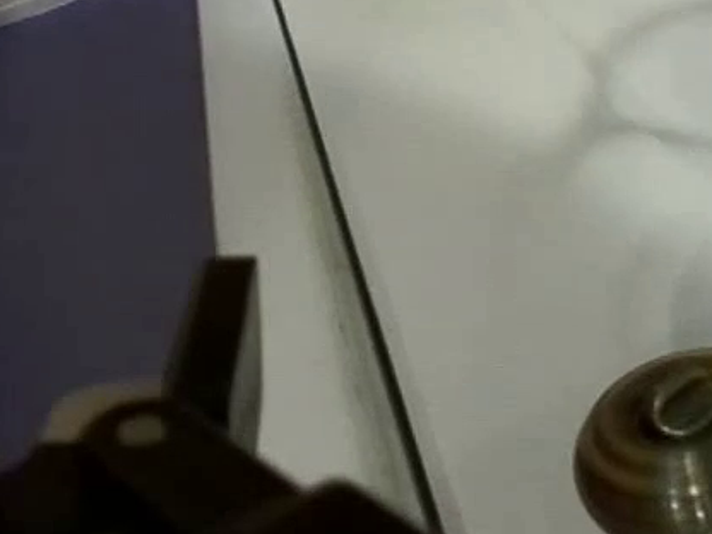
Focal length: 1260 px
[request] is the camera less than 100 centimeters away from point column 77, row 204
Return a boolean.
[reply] True
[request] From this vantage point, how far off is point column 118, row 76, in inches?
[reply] 31.3 inches, roughly.
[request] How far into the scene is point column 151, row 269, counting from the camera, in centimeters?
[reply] Roughly 54.4 centimeters from the viewpoint.
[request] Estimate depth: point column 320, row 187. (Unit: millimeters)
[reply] Its depth is about 547 millimeters.
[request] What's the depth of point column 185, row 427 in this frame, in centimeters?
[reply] It's 11.8 centimeters away.
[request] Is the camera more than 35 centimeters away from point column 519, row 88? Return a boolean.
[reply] True
